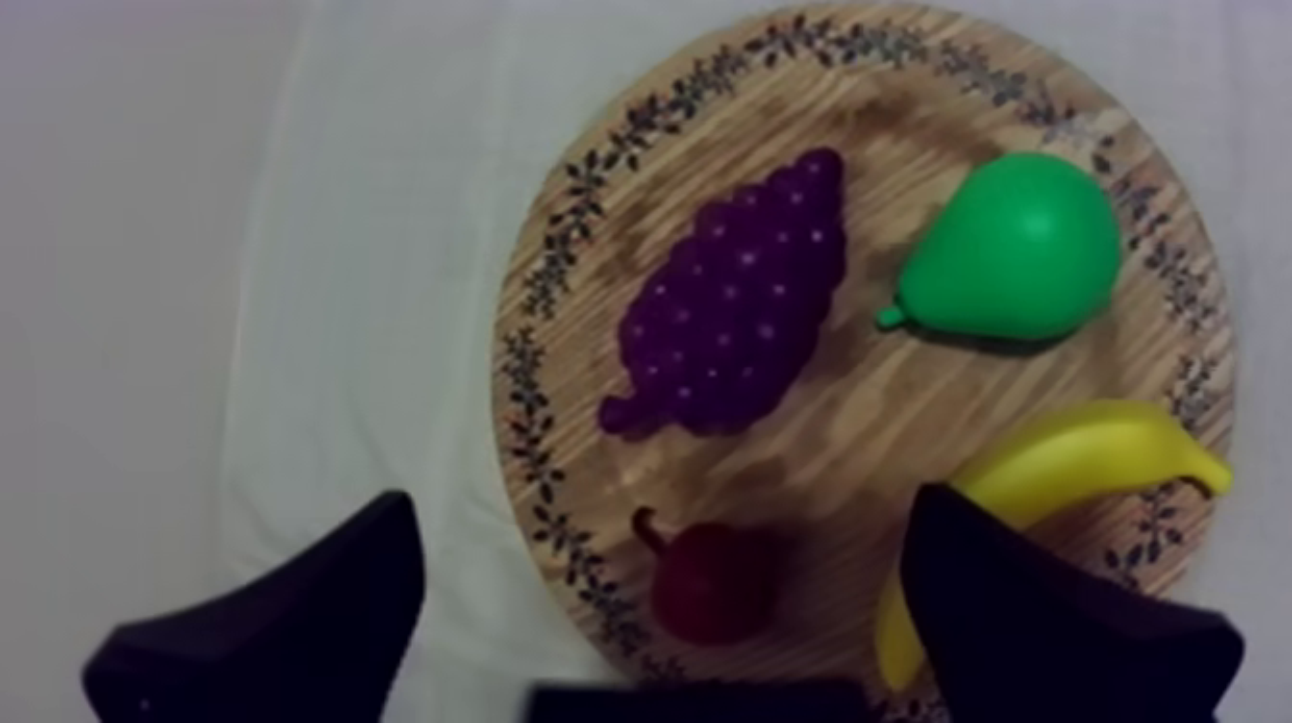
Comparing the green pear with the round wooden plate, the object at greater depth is the round wooden plate.
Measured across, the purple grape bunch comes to 6.8 cm.
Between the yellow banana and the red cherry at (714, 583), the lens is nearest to the yellow banana.
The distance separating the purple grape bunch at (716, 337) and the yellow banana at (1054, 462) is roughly 13.1 cm.
